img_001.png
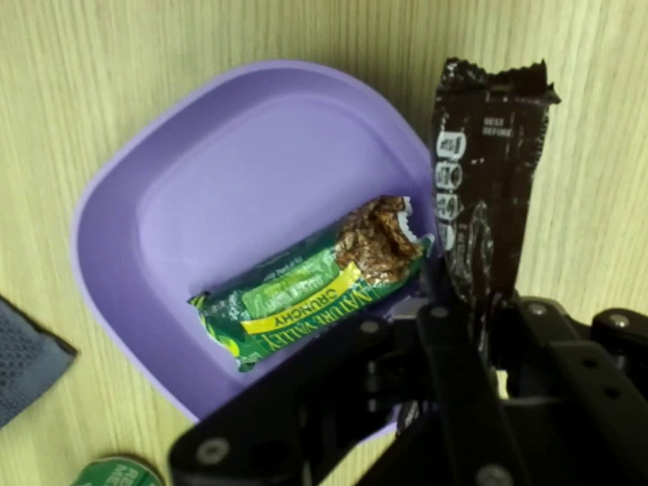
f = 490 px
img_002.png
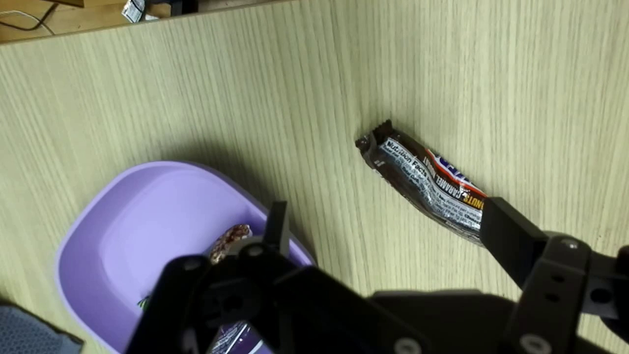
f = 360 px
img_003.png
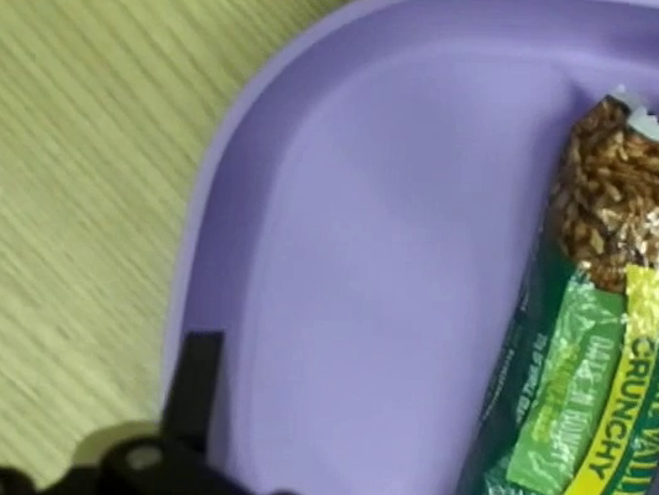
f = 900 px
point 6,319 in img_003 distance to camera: 9.4 inches
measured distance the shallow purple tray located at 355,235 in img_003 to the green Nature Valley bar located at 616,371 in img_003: 2.8 inches
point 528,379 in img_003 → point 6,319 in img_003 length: 5.4 inches
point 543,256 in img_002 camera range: 4.0 inches
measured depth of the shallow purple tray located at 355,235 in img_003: 9.0 inches
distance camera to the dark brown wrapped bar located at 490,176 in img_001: 4.9 inches
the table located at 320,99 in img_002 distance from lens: 9.4 inches
